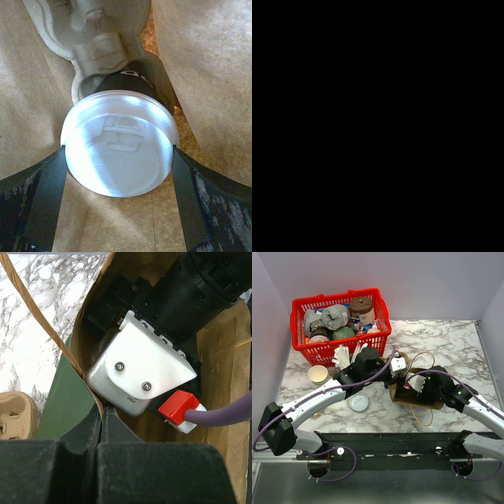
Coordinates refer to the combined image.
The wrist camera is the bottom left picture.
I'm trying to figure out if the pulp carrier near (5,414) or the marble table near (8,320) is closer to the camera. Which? the pulp carrier
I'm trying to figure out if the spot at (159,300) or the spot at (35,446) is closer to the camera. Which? the spot at (35,446)
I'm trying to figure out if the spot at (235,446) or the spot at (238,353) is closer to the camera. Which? the spot at (235,446)
